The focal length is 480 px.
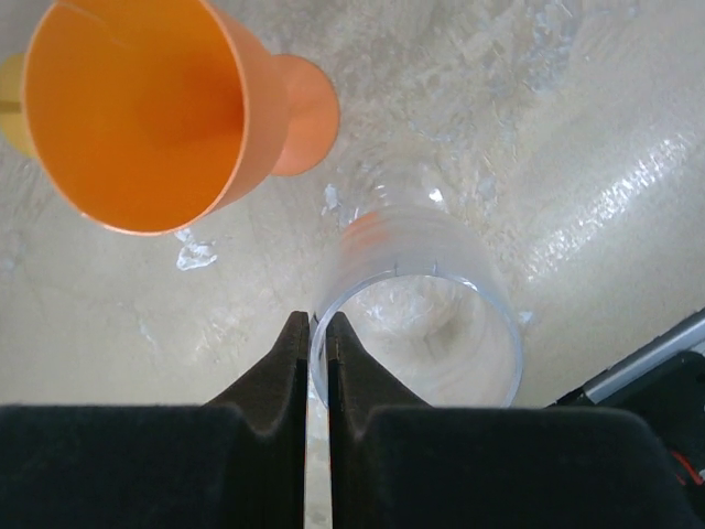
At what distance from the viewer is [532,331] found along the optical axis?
1.058ft

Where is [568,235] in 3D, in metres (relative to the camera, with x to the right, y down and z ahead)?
(0.133, -0.018, 0.302)

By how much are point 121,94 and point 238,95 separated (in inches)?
2.70

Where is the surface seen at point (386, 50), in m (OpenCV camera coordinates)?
(0.020, -0.128, 0.289)

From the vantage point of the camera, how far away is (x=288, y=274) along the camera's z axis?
338 mm

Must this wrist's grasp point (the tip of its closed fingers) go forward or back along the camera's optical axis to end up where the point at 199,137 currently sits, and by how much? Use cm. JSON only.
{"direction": "forward", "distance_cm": 8.3}

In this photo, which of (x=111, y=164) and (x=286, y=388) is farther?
(x=111, y=164)

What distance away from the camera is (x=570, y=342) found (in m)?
0.320

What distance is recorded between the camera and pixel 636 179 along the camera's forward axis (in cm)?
28.8

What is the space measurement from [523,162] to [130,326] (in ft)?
1.021

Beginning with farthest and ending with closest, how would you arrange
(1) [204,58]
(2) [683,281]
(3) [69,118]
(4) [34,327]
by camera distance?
(4) [34,327], (2) [683,281], (1) [204,58], (3) [69,118]

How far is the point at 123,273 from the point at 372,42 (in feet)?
0.805

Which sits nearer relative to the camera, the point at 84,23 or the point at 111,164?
the point at 84,23

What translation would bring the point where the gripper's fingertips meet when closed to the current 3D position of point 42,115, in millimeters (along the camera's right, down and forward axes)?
(-97, -70, 11)

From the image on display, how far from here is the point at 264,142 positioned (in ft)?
0.551

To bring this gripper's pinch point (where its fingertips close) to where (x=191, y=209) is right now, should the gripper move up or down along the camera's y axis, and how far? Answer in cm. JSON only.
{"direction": "up", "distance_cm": 3.8}

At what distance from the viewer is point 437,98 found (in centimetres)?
29.2

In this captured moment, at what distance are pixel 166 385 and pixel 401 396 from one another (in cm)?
34.9

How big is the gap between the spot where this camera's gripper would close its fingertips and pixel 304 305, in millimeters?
196

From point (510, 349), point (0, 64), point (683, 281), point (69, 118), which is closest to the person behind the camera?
point (510, 349)

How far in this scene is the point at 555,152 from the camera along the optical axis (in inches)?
11.44

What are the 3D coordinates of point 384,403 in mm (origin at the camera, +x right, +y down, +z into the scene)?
(5, 23, 80)

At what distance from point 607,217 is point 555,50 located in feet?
0.335

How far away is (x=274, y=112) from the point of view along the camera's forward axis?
0.175 meters

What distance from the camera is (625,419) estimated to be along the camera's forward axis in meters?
0.035

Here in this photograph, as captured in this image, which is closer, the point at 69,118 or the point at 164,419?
the point at 164,419

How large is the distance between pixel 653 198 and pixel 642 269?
0.141 feet
